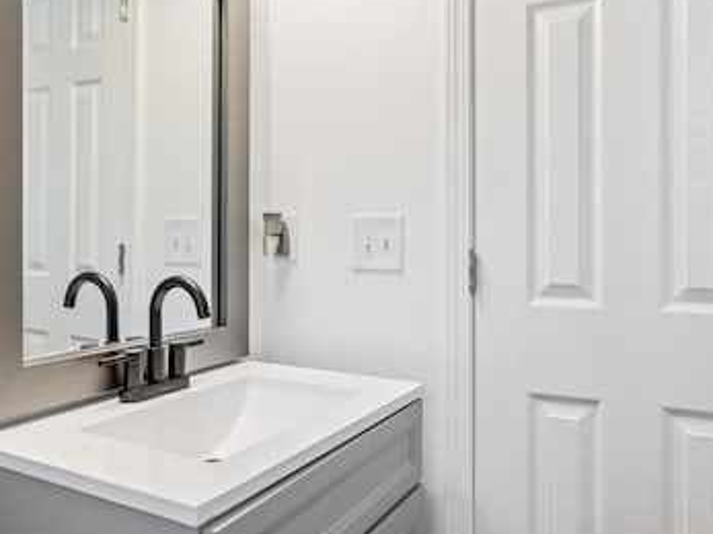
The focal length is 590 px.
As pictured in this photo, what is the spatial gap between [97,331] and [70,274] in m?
0.12

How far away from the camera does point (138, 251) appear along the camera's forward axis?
50.0 inches

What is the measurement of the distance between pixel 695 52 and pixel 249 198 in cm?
103

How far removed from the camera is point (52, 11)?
1.06 meters

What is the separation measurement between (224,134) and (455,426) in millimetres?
863

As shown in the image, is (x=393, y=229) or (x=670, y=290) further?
(x=393, y=229)

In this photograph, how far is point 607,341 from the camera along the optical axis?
3.82 ft

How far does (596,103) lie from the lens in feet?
3.76

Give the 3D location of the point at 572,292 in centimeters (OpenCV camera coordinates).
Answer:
(45, 5, 120)

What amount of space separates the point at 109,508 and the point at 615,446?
911 mm

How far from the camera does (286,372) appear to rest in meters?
1.38

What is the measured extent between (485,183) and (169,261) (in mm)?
718

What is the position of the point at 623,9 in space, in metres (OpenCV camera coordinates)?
(0.53, -0.51, 1.10)

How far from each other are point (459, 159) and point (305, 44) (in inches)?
20.6

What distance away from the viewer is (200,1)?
1368mm

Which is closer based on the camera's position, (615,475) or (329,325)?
(615,475)

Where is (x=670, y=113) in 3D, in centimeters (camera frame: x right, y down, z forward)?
(61, -30, 108)

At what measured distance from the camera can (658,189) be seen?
1100 millimetres

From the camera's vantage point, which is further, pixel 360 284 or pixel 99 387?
pixel 360 284

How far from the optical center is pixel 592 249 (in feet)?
3.84

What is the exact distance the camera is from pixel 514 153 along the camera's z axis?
48.3 inches
